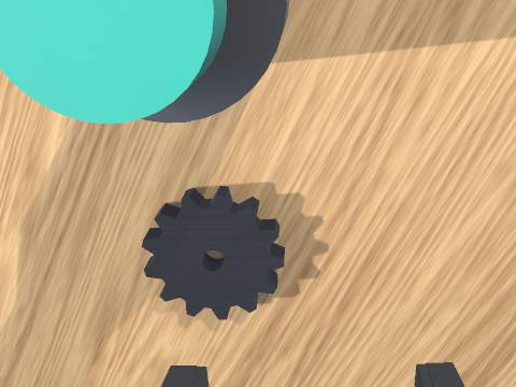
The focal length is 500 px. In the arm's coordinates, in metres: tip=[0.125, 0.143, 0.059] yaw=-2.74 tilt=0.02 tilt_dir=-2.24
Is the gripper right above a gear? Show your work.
Gear: at (221, 234)
Going straight down, the gripper lands at: (305, 247)
Offset right in the image ≈ -0.031 m
Offset up in the image ≈ 0.011 m
Image right, in the arm's axes = (cos(yaw), sin(yaw)) = (cos(-2.74), sin(-2.74)) = (-0.920, -0.391)
Image up, in the arm's axes = (-sin(yaw), cos(yaw)) = (0.391, -0.920)
Move = offset right * image right + offset up * image up = -0.031 * (-0.920, -0.391) + 0.011 * (0.391, -0.920) = (0.033, 0.002) m
Target = tip + move = (0.125, 0.143) + (0.033, 0.002) = (0.158, 0.145) m
Length of the move = sqrt(0.033^2 + 0.002^2) = 0.033 m
Lined up (within 0.02 m)? 0.033 >= 0.02, so no
